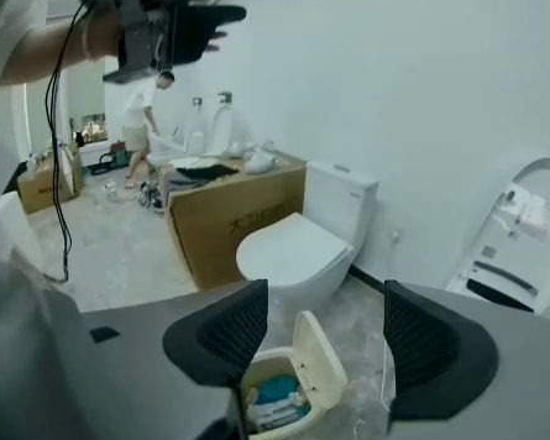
Query: how much deeper in the frame is the spot at (195, 93) than the spot at (386, 26)
Round it.
Result: 206 centimeters
Query: Depth of the spot at (397, 156) from the viewer? Round it.
Result: 66 centimeters
Query: the depth at the spot at (228, 211)? Round it.
Result: 86 centimeters
Query: which is deeper the spot at (350, 286) or the spot at (177, 153)
Result: The spot at (177, 153)
